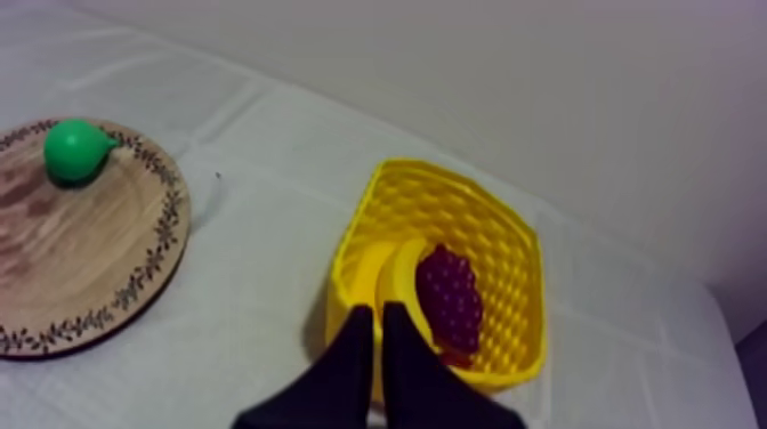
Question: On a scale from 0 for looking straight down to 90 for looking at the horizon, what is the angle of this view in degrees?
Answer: 50 degrees.

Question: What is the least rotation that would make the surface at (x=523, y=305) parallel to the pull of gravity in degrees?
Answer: 12 degrees.

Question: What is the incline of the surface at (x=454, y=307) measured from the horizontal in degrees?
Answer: 20 degrees.

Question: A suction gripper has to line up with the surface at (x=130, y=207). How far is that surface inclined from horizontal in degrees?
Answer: 8 degrees.

